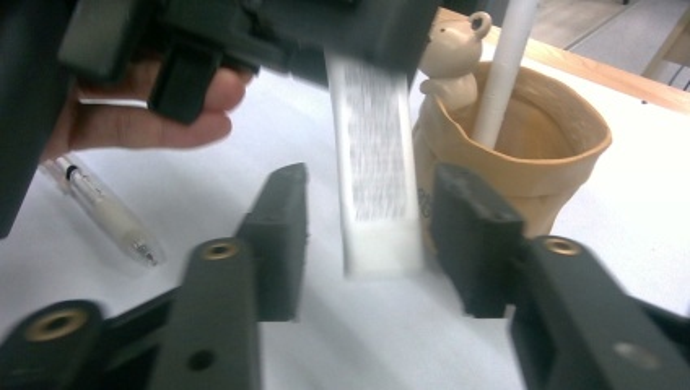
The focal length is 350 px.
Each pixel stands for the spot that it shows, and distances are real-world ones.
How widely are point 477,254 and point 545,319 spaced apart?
0.064ft

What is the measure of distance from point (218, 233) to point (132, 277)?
0.149 feet

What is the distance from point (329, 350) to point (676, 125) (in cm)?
31.4

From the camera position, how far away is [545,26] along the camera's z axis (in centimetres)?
207.7

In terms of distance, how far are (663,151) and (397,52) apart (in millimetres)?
278

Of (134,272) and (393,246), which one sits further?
(134,272)

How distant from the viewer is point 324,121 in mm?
267

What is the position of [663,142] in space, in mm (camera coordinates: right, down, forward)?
(235, -40, 258)

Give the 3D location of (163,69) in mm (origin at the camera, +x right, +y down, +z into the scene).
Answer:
(-66, -47, 129)

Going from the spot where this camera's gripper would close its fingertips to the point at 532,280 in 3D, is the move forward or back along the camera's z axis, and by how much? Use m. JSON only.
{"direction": "back", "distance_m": 0.042}

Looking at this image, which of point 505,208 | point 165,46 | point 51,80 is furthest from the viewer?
point 165,46

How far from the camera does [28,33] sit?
111 mm

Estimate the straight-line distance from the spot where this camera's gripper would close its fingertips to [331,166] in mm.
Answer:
124

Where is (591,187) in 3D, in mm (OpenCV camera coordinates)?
(159, -5, 224)

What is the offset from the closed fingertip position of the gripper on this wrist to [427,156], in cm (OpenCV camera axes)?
(2.9, -2.6, 4.7)

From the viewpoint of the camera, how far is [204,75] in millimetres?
131

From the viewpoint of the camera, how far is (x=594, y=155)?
0.127 metres

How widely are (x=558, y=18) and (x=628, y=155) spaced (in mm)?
2492

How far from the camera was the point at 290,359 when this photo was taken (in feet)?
0.486

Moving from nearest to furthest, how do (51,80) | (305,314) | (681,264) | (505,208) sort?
(505,208), (51,80), (305,314), (681,264)

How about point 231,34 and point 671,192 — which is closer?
point 231,34

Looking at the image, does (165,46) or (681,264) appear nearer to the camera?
(165,46)

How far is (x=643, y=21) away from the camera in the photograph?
219.8 centimetres

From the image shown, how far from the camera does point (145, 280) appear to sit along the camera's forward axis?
0.172m

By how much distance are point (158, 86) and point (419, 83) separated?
22.7 cm

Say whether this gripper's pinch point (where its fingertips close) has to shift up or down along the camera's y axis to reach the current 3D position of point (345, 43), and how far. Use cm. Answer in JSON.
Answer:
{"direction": "up", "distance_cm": 4.1}

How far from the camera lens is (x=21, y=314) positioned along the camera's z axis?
0.159 meters
